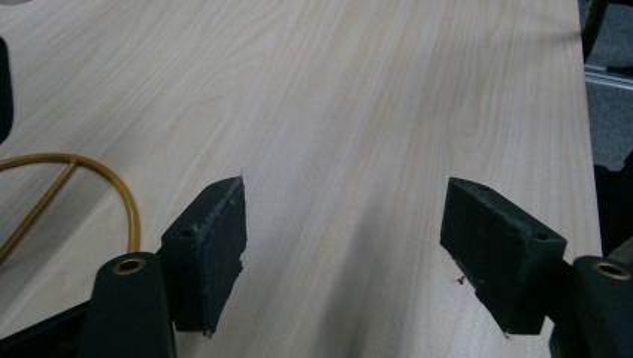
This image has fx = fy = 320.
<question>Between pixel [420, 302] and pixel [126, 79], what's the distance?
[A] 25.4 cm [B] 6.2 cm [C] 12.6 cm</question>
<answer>A</answer>
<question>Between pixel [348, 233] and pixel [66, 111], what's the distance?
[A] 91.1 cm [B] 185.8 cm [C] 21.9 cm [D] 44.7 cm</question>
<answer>C</answer>
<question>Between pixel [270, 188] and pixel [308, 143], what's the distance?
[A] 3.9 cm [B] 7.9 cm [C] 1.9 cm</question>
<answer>A</answer>
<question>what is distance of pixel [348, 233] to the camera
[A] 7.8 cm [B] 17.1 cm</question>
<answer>B</answer>
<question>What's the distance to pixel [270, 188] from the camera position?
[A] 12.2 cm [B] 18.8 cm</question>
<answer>B</answer>
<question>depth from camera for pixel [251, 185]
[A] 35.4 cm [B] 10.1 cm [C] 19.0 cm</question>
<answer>C</answer>
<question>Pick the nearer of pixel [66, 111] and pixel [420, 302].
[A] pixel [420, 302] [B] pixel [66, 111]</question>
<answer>A</answer>
